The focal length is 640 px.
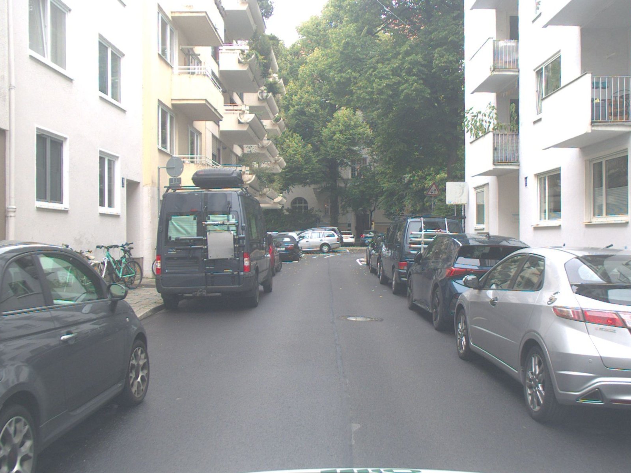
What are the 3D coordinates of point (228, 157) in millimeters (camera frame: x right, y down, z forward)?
(-4534, -3917, 33410)

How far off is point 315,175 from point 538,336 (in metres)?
53.1

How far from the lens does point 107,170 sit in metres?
16.5

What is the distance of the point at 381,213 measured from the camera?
68329mm

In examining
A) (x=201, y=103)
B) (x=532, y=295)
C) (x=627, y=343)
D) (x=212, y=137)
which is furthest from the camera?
(x=212, y=137)

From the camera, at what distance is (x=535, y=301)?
5.70m

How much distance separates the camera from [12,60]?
11.6 metres

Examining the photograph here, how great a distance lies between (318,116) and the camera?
57946mm

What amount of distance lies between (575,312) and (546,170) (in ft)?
39.8

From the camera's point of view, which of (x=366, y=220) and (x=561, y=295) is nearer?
(x=561, y=295)

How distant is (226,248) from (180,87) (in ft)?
35.5

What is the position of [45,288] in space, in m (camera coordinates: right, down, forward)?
(-1.83, 0.34, 4.39)

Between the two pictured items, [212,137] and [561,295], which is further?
[212,137]

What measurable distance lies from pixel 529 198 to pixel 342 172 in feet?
172

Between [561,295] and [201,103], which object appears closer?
[561,295]

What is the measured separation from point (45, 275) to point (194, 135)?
877 inches

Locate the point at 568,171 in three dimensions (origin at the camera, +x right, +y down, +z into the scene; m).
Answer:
(6.02, -1.47, 14.98)

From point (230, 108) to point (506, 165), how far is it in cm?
1597

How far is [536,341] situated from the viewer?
19.0ft

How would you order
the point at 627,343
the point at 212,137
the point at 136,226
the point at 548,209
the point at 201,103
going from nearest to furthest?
the point at 627,343, the point at 548,209, the point at 136,226, the point at 201,103, the point at 212,137

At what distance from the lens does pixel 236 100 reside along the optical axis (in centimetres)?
3610

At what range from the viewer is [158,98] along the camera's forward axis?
65.3 feet

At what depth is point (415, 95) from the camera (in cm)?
2853
